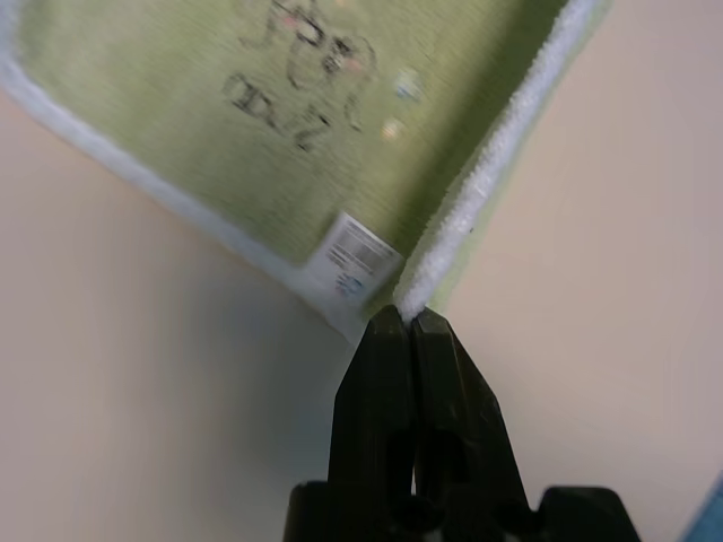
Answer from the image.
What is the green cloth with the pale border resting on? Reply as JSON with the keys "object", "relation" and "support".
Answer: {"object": "green cloth", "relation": "on", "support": "pale flat surface"}
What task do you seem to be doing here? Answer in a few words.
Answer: Folding or moving a cloth
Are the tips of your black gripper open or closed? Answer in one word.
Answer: Closed
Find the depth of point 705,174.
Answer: 16.7 centimeters
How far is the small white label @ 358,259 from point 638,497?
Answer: 14.2 centimeters
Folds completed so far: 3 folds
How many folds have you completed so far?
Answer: I have completed 3 folds so far.
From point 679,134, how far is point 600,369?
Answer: 9.4 centimeters
